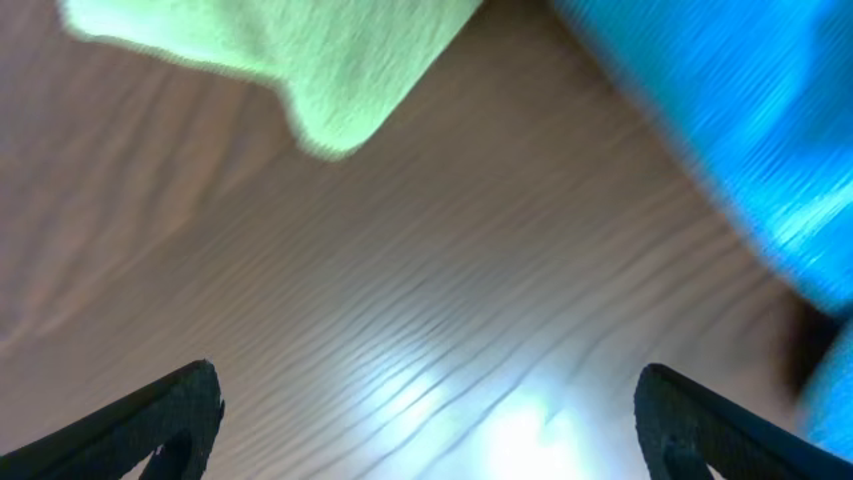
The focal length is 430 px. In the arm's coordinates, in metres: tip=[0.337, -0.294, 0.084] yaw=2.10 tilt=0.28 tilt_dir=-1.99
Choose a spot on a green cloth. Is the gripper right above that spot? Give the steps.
Green cloth: pixel (341, 52)
Spot straight below the gripper: (459, 275)
Error right in the picture ≈ -0.044 m
Error up in the picture ≈ 0.087 m
Picture right, in the arm's axes = (cos(yaw), sin(yaw)) = (cos(2.10), sin(2.10)) = (-0.505, 0.863)
Picture up, in the arm's axes = (-sin(yaw), cos(yaw)) = (-0.863, -0.505)
Move = error right · picture right + error up · picture up = -0.044 · (-0.505, 0.863) + 0.087 · (-0.863, -0.505) = (-0.053, -0.082) m
Goal = tip + move = (0.337, -0.294) + (-0.053, -0.082) = (0.284, -0.376) m
Length of the move = √((-0.053)² + (-0.082)²) = 0.098 m
Lined up (within 0.02 m)? 0.098 ≥ 0.02, so no
